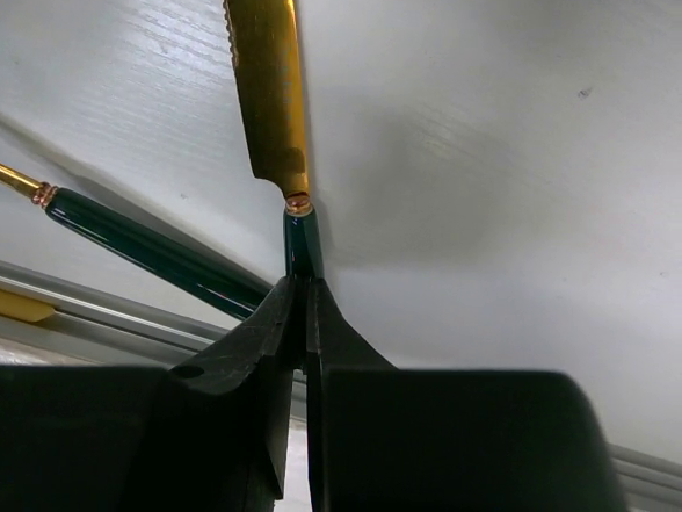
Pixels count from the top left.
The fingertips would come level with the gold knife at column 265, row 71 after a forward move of 2 cm.
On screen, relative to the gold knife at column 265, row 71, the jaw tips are lower.
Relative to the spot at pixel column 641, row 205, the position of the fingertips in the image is lower.
